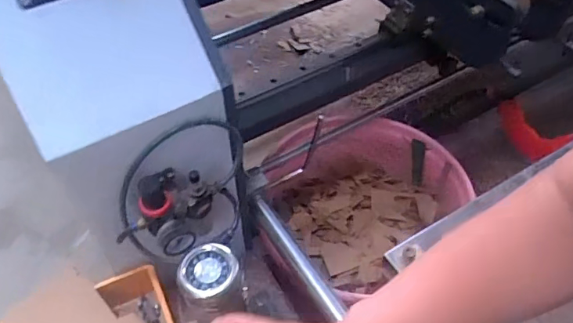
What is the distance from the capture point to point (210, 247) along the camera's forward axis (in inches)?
22.76

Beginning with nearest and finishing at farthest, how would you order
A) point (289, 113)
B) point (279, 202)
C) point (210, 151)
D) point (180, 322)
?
point (210, 151), point (180, 322), point (289, 113), point (279, 202)

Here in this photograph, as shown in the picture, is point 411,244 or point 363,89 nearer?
point 411,244

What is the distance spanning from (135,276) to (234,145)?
257 millimetres

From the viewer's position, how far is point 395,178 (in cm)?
109.2

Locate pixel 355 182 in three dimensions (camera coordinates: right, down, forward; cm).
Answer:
(15.2, 4.6, 109.0)

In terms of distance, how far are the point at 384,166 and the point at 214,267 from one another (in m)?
0.62

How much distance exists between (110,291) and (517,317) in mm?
564

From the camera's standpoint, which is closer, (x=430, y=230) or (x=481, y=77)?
(x=430, y=230)

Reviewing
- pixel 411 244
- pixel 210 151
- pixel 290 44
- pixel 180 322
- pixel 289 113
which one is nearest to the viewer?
pixel 411 244

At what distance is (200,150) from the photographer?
2.050ft

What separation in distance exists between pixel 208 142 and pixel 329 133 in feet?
1.47

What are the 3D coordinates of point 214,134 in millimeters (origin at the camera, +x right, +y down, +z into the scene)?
(-89, -34, 618)

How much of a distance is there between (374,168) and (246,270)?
443 mm

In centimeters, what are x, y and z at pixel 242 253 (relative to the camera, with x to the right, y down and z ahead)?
(-6.9, 14.4, 78.0)

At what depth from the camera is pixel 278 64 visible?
6.507 ft

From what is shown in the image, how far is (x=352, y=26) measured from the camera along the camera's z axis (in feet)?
6.38

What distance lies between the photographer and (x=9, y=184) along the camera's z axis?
5.203 feet

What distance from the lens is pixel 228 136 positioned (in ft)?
2.07

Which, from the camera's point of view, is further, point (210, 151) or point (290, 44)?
point (290, 44)

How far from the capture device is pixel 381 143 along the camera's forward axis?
3.557 feet

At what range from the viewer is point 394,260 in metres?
0.48

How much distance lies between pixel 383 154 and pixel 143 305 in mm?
596
